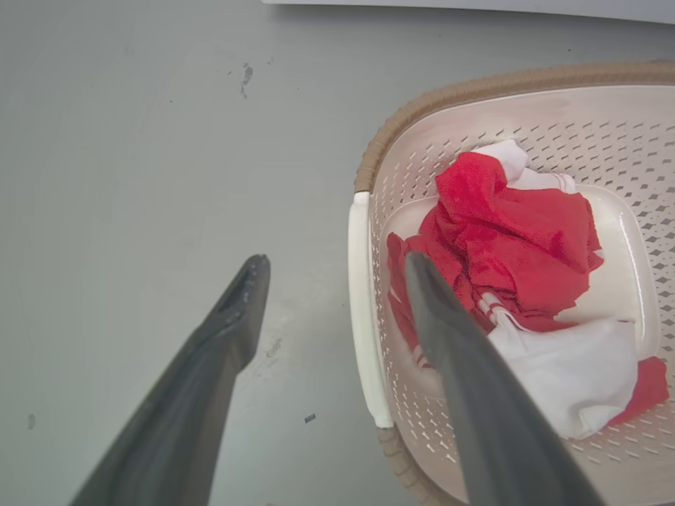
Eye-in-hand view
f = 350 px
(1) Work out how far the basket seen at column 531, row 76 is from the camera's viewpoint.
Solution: Looking through the camera, the basket seen at column 531, row 76 is about 193 mm away.
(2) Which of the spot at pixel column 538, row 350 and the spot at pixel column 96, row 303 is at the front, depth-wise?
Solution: Measured from the camera, the closer of the spot at pixel column 538, row 350 and the spot at pixel column 96, row 303 is the spot at pixel column 538, row 350.
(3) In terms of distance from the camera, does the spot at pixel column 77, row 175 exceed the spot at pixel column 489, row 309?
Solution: Yes
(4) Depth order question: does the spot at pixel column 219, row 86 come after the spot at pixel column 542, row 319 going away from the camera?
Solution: Yes
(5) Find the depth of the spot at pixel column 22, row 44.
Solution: Measured from the camera, the spot at pixel column 22, row 44 is 458 mm away.
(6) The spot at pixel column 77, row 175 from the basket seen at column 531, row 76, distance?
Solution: The actual distance between the spot at pixel column 77, row 175 and the basket seen at column 531, row 76 is close to 483 mm.
